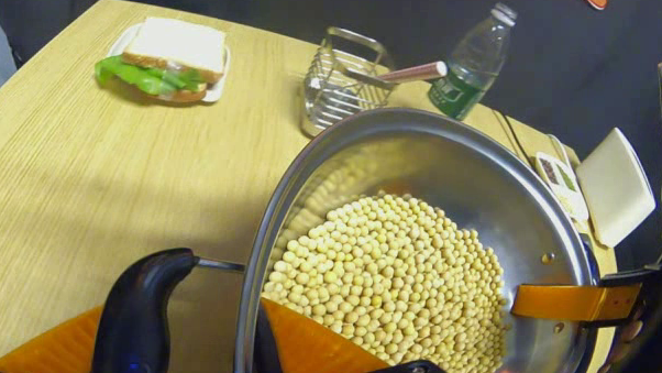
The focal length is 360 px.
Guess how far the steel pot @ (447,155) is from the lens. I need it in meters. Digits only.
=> 0.248
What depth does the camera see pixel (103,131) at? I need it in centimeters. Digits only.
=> 23.1
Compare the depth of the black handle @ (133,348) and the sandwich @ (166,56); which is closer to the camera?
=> black handle
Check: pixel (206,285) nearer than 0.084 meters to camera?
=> No.
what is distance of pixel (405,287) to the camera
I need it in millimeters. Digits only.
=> 228
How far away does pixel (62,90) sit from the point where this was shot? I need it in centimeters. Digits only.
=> 23.2
